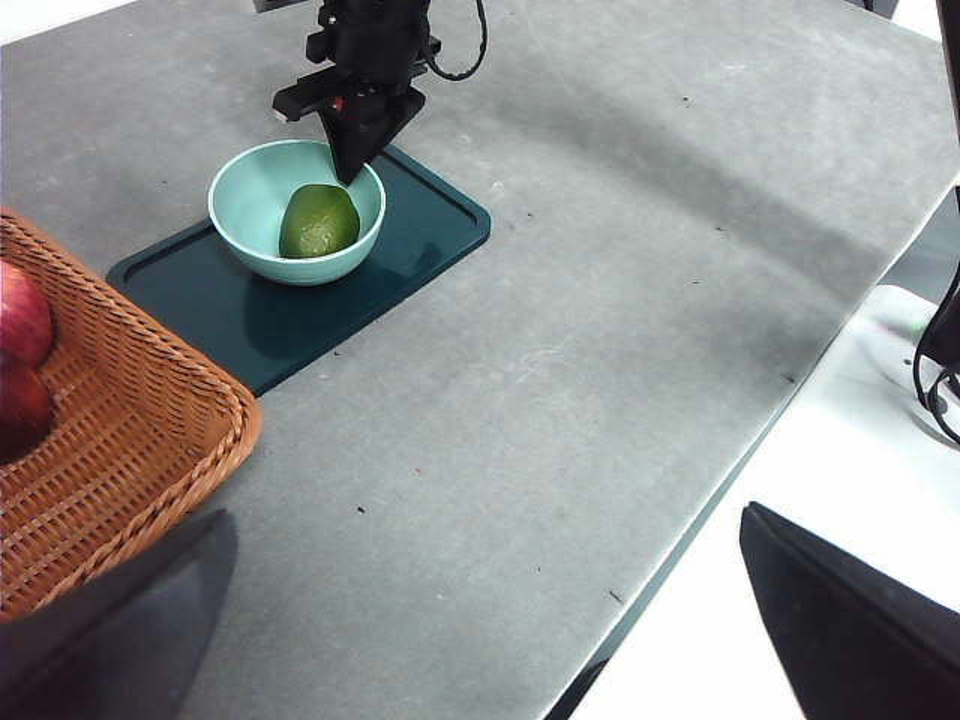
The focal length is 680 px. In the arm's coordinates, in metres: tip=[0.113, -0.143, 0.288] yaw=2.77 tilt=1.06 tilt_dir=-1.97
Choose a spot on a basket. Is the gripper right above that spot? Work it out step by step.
Basket: at (155, 423)
Spot straight below the gripper: below the image
Error right in the image ≈ -0.198 m
Error up in the image ≈ 0.190 m
Image right, in the arm's axes = (cos(yaw), sin(yaw)) = (cos(2.77), sin(2.77)) = (-0.932, 0.363)
Image up, in the arm's axes = (-sin(yaw), cos(yaw)) = (-0.363, -0.932)
Move = error right · image right + error up · image up = -0.198 · (-0.932, 0.363) + 0.190 · (-0.363, -0.932) = (0.116, -0.249) m
Target = tip + move = (0.113, -0.143) + (0.116, -0.249) = (0.229, -0.392) m
Length of the move = √(0.116² + (-0.249)²) = 0.275 m
Lined up (within 0.02 m)? 0.275 ≥ 0.02, so no
